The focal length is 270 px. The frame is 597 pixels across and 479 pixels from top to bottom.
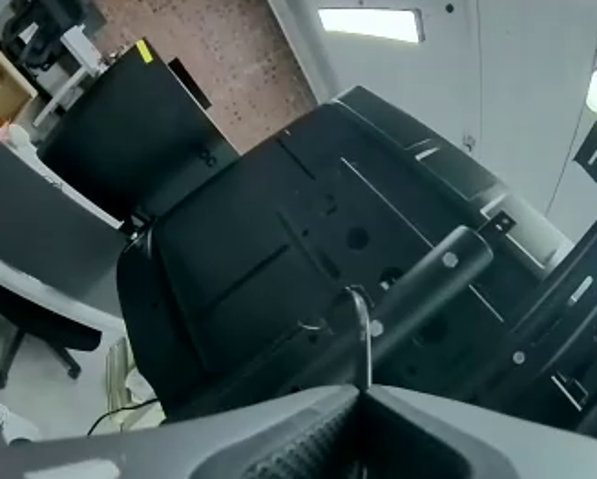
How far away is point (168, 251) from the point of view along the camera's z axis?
54.3 centimetres

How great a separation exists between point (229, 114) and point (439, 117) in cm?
240.4

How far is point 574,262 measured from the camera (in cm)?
20.0

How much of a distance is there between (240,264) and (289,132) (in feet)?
1.005

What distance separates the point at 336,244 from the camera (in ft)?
1.073

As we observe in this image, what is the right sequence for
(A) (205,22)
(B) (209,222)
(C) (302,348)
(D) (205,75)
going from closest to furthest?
(C) (302,348) → (B) (209,222) → (A) (205,22) → (D) (205,75)

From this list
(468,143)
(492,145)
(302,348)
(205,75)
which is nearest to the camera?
(302,348)

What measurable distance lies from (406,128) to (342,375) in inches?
18.73

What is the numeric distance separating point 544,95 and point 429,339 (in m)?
1.685

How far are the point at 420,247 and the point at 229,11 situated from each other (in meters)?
3.480

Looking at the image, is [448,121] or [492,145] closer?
[492,145]

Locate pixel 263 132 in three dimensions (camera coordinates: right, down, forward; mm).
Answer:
(-482, -1387, 3561)

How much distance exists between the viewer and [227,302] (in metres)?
0.434

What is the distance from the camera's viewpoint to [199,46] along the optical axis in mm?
2695

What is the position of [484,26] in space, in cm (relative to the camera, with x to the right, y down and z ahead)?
(96.7, -124.2, 110.5)

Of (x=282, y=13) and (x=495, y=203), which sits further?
(x=282, y=13)

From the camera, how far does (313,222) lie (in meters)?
0.353

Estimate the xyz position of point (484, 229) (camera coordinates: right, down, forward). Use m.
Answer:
(0.247, -0.016, 0.313)

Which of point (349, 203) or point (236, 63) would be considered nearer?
point (349, 203)

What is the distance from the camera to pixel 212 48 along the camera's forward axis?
2.752m

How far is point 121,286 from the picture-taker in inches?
20.50

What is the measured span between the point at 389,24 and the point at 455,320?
1842 millimetres

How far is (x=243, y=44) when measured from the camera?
9.328 ft
